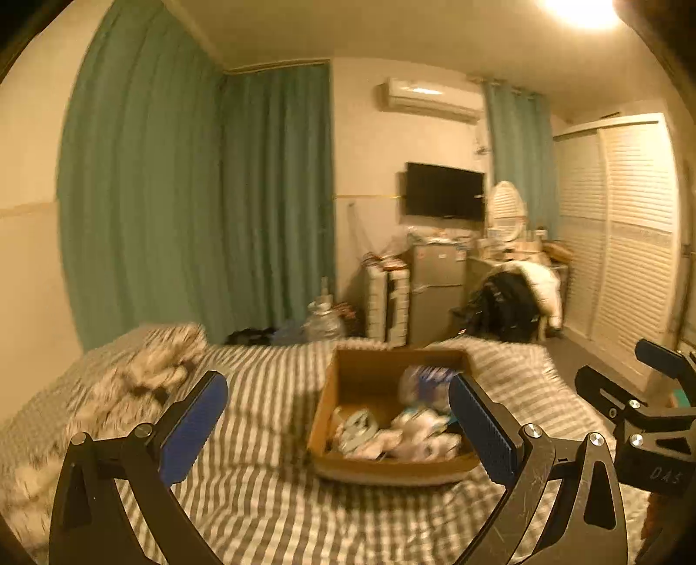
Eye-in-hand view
[request] Check the photo: how much farther is the spot at pixel column 242, row 148 than the spot at pixel column 393, row 484? Round it.
[reply] 1.6 metres.
